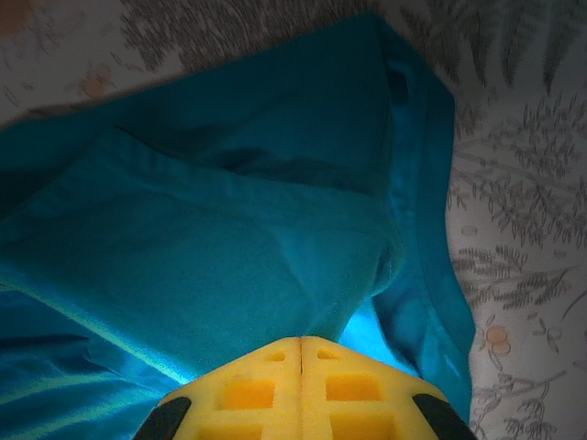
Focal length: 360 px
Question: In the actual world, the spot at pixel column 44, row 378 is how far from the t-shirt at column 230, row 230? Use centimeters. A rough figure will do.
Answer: Somewhere around 17cm.

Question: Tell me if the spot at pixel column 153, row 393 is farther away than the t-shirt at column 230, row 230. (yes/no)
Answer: Yes.

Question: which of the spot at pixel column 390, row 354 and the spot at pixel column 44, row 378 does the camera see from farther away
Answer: The spot at pixel column 44, row 378, by depth.

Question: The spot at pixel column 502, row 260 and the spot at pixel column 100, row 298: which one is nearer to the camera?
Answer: The spot at pixel column 100, row 298 is nearer the lens.

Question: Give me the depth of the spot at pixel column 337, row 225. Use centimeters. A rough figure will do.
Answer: Estimated at 17cm.

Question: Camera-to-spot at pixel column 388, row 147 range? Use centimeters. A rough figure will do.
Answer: 18cm from the camera.

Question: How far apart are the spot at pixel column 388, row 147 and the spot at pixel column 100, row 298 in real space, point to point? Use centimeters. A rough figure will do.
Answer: Somewhere around 15cm.

